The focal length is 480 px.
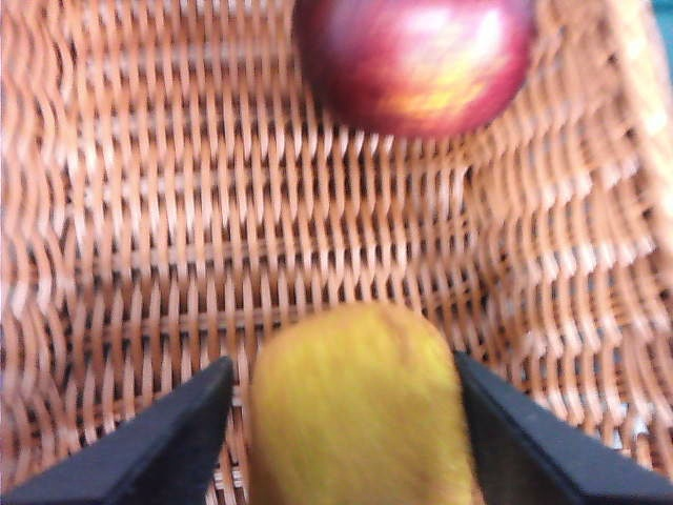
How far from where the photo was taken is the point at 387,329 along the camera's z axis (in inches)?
4.11

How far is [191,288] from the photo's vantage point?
0.483ft

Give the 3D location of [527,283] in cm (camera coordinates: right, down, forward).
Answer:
(5.6, 0.9, 14.7)

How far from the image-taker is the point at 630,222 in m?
0.121

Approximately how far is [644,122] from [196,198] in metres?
0.127

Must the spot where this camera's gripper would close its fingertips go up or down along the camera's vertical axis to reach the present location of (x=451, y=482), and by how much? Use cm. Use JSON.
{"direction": "down", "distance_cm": 1.7}

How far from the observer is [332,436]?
96 mm

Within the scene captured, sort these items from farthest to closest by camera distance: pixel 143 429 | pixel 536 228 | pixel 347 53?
pixel 536 228 > pixel 347 53 > pixel 143 429

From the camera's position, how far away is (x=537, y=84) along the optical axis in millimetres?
143

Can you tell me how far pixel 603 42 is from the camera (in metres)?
0.127

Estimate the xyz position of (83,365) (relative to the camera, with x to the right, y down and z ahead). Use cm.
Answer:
(-7.6, 3.3, 14.0)

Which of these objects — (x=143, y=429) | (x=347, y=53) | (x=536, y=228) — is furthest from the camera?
(x=536, y=228)

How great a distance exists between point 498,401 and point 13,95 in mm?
150

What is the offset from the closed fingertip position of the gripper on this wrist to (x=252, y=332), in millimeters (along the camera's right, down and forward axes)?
(-29, -5, 24)

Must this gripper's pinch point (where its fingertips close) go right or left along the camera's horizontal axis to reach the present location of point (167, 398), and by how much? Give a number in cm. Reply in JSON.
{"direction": "left", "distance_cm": 3.7}

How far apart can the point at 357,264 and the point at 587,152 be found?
0.242ft

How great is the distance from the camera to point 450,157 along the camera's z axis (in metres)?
0.167

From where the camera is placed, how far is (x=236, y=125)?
15.8 centimetres

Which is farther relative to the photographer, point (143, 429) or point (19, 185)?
point (19, 185)

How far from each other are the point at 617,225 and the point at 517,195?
1.27 inches

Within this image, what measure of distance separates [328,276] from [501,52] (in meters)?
0.081

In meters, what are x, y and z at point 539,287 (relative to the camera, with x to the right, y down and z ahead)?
(0.058, 0.010, 0.143)

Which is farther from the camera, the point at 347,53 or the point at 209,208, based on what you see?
the point at 209,208

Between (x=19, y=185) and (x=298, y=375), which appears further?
(x=19, y=185)

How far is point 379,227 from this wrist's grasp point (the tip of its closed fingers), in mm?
54

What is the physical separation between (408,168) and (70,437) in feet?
0.431

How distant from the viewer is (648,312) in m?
0.118
